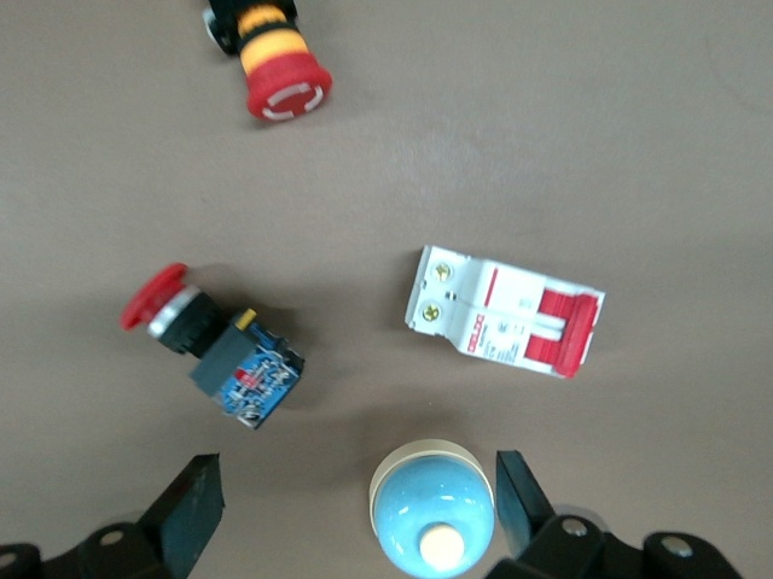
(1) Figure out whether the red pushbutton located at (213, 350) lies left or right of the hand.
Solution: That's left.
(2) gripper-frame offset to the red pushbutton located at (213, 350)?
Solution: The gripper should go 0.065 m left, 0.029 m up and 0.044 m forward.
